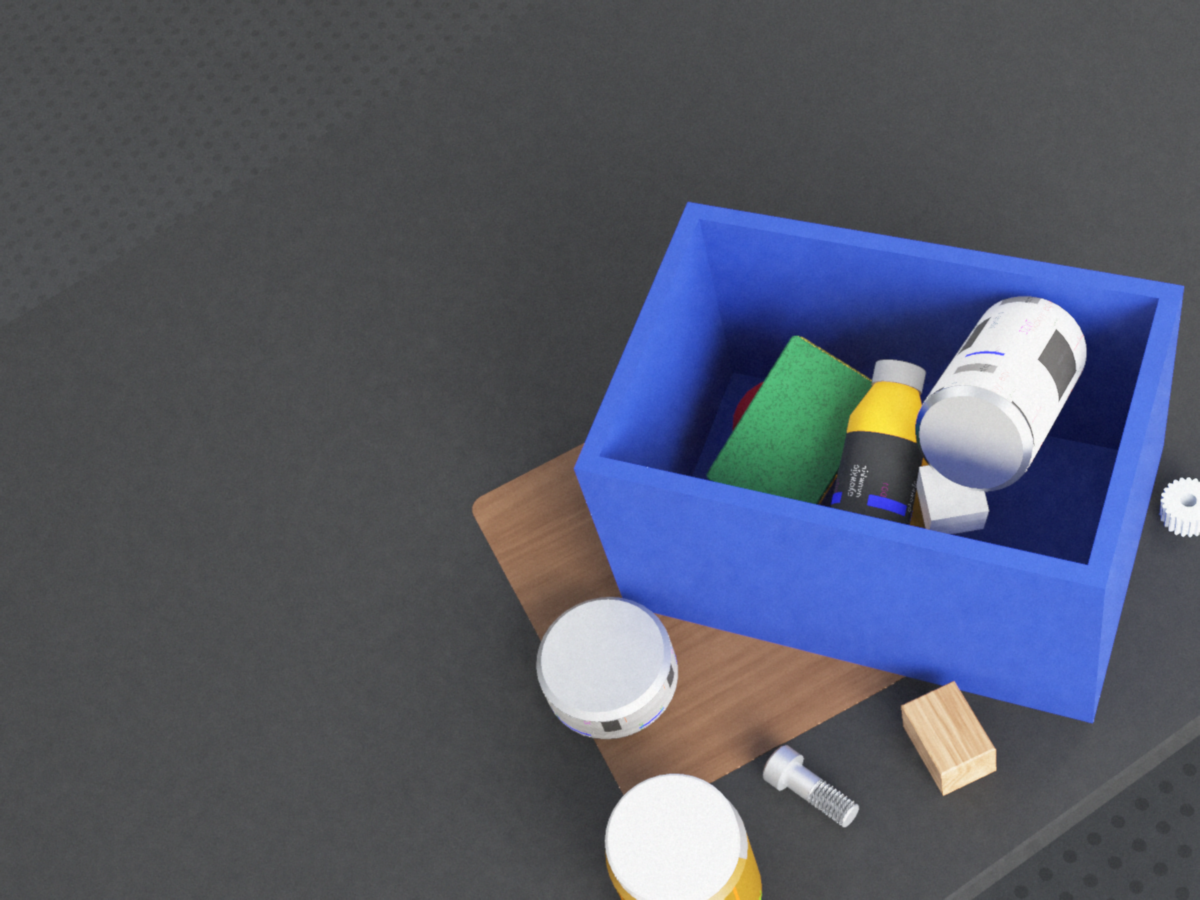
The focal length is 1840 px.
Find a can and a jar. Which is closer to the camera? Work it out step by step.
Can: at (607, 667), depth: about 112.9 cm
Jar: at (679, 844), depth: about 99.7 cm
Compare the depths: 99.7 < 112.9
Closer to the camera: jar
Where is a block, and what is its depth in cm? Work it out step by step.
Pixel: (949, 504)
Edges: (918, 495), (987, 511)
Apparent size = sqrt((987 - 918)^2 + (511 - 495)^2) = 71 px
Actual size: about 4.0 cm
Depth = focal length * actual size / apparent size = 1840 * 4.0 / 71 = 103.7 cm
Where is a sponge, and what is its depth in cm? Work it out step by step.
Pixel: (793, 426)
Edges: (750, 405), (839, 460)
Apparent size = sqrt((839 - 750)^2 + (460 - 405)^2) = 105 px
Actual size: about 6.4 cm
Depth = focal length * actual size / apparent size = 1840 * 6.4 / 105 = 112.2 cm
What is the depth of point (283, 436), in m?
1.317
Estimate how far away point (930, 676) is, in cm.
111.5
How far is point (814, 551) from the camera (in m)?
1.030
